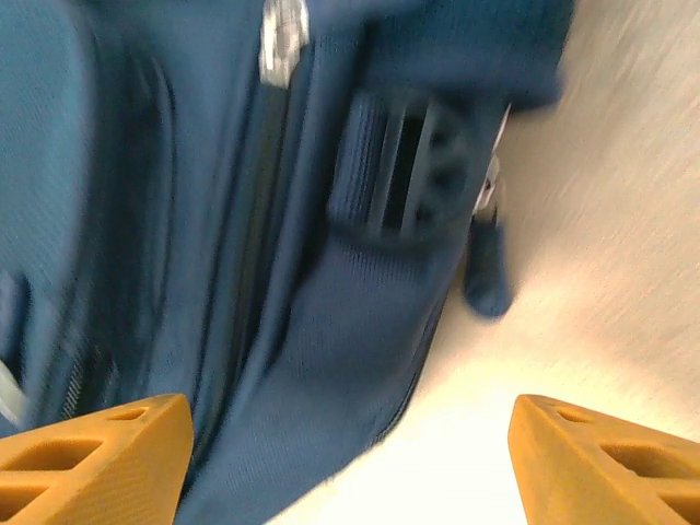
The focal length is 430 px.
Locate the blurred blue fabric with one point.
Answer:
(219,219)

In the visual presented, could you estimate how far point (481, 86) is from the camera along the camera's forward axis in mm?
86

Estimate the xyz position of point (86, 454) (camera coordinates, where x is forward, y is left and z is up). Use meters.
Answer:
(0.073, 0.044, -0.033)

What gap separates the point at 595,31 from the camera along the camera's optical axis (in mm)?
108

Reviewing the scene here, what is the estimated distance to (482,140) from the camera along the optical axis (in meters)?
0.089

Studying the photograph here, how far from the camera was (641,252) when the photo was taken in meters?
0.104

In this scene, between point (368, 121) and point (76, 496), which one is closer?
point (76, 496)

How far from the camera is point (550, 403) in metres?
0.086

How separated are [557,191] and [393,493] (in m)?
0.112

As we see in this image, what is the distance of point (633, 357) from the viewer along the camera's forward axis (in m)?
0.106

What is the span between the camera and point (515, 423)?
0.091 m

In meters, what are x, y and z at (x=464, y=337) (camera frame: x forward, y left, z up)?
(0.131, -0.036, -0.024)

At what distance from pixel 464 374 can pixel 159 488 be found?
0.289ft

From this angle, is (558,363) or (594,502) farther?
(558,363)

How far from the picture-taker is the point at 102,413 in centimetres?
8.1

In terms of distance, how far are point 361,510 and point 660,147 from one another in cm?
14.7

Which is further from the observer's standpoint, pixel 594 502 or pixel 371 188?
pixel 371 188

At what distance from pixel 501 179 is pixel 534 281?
30mm
